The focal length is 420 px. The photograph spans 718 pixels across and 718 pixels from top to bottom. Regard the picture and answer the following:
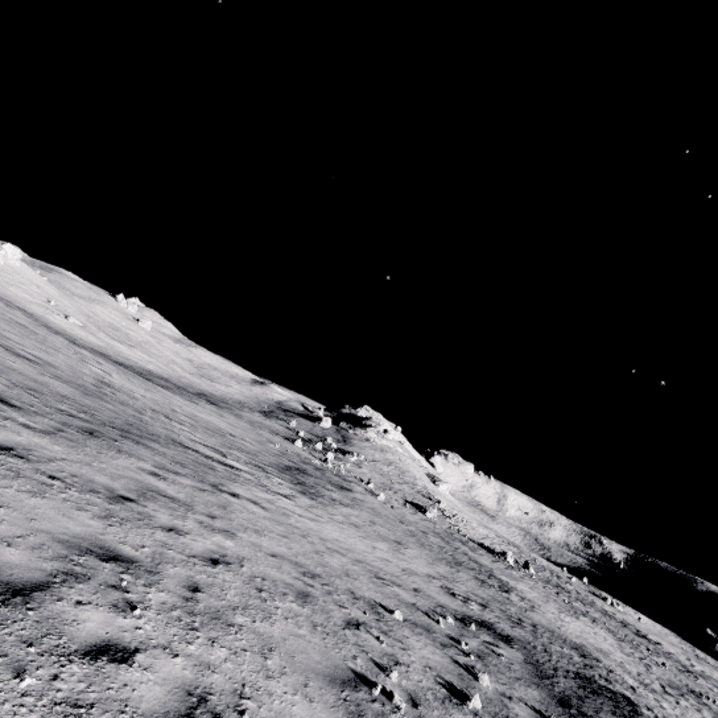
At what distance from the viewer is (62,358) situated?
19301 millimetres

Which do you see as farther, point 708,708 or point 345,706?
point 708,708

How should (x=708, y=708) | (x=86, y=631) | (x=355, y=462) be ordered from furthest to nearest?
1. (x=355, y=462)
2. (x=708, y=708)
3. (x=86, y=631)

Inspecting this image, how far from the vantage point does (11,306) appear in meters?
27.5

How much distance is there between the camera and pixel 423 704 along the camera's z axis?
23.9ft

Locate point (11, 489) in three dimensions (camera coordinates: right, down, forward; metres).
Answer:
(-5.01, 1.88, 5.88)

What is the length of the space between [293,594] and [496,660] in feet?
25.1

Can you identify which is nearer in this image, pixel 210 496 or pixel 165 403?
pixel 210 496

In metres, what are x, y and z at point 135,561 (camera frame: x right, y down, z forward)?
(-3.32, 3.01, 6.12)

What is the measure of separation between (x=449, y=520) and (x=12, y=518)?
218 feet

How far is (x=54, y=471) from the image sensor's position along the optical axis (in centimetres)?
736

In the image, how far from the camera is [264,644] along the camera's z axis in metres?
6.06

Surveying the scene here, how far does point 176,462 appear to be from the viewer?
1350 cm

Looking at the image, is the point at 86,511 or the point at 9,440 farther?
the point at 9,440

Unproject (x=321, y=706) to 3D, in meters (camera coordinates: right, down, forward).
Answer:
(-0.50, 4.48, 5.44)

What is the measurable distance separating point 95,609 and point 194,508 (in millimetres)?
5658

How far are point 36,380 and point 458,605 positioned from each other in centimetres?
1716

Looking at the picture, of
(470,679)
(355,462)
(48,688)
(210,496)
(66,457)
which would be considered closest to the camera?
(48,688)

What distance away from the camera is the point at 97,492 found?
760cm

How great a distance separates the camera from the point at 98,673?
12.5 ft

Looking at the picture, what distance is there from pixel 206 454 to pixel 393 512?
27849mm

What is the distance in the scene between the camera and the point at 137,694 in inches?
152

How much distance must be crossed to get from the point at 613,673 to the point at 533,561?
57096mm
